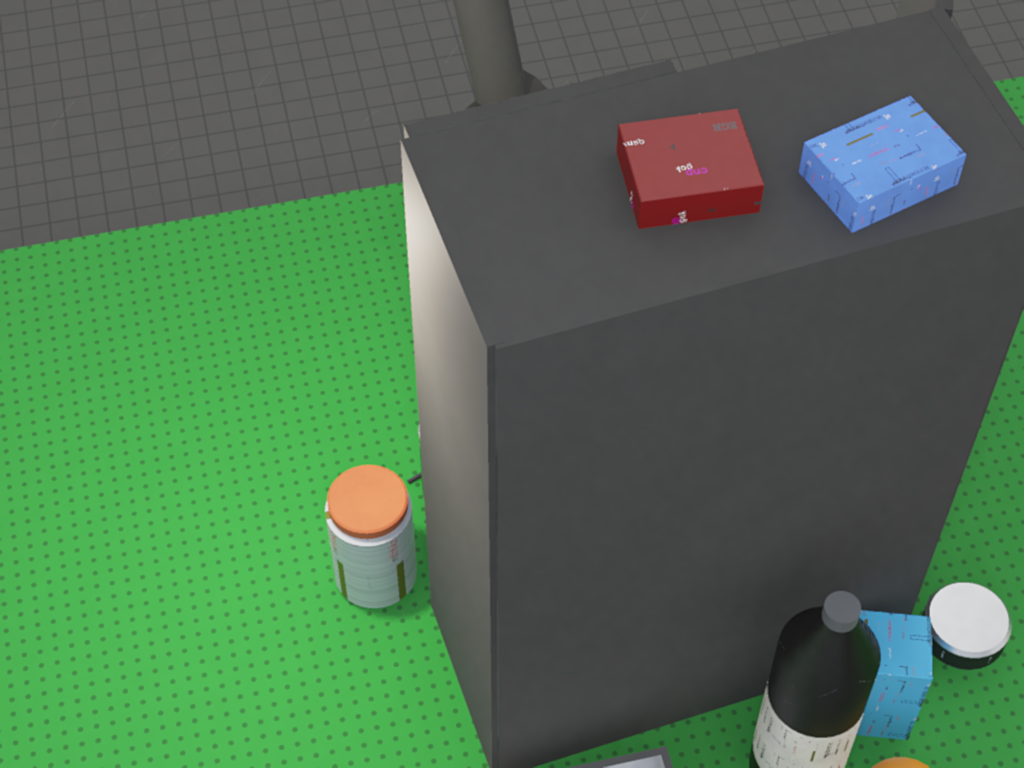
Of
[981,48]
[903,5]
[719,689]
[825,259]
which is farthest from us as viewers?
[981,48]

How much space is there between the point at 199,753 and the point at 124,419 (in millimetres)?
405

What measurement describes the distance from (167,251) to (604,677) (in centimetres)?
79.3

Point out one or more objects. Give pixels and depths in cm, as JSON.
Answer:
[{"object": "jar", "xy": [371, 536], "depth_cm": 177.0}, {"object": "box", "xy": [881, 163], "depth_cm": 127.5}]

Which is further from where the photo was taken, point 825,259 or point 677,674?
point 677,674

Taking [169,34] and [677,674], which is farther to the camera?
[169,34]

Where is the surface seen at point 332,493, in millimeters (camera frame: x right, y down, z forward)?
(-172, 105, 1787)

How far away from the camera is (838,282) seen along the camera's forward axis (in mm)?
1294

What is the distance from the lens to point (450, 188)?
1.303m

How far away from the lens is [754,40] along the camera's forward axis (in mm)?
3500

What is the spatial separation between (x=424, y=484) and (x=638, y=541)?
0.268 metres

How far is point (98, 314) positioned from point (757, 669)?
844mm

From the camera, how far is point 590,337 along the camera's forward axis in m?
1.247

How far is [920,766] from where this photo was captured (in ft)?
5.609

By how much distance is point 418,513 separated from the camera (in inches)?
76.67

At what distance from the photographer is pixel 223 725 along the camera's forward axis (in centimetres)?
180.7

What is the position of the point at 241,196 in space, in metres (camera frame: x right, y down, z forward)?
(-0.473, -0.328, 3.271)

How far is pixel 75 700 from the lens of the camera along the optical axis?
182.2 cm
